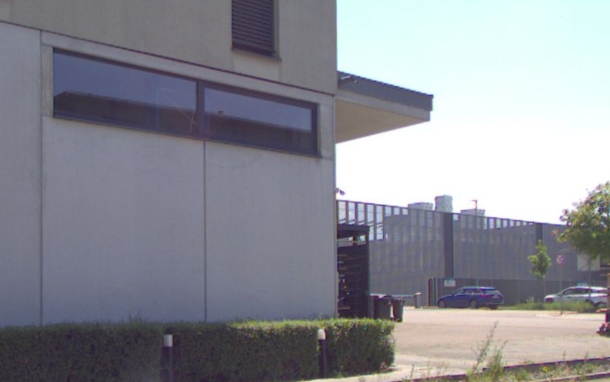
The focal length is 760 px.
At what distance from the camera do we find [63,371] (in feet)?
28.4

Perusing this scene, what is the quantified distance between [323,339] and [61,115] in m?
5.14

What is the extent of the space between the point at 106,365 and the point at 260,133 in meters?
7.24

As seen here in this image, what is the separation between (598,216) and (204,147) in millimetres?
36991

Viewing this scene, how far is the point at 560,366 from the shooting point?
47.7 ft

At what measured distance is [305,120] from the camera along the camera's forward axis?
1464cm

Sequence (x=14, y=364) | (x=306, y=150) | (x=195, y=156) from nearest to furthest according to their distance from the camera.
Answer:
(x=14, y=364) → (x=195, y=156) → (x=306, y=150)

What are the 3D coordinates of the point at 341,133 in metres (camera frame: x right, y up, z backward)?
(0.72, 1.21, -17.91)

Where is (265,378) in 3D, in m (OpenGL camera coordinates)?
(-0.55, -2.60, -11.03)

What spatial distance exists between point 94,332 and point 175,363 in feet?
4.67

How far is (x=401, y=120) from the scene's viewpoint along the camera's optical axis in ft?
56.2

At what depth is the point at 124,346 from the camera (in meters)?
9.36

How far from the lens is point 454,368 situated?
13014mm

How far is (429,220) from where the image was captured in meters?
77.5

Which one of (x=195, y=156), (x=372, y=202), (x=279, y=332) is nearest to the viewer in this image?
(x=279, y=332)

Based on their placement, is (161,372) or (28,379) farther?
(161,372)

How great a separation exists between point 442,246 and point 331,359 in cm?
6714

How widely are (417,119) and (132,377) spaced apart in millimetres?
9501

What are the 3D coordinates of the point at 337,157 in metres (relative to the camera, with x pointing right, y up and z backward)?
(0.53, 0.56, -14.45)

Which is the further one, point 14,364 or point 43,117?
point 43,117

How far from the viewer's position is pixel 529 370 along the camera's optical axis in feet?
43.5

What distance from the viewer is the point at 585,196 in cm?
4675

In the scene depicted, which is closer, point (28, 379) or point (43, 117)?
point (28, 379)
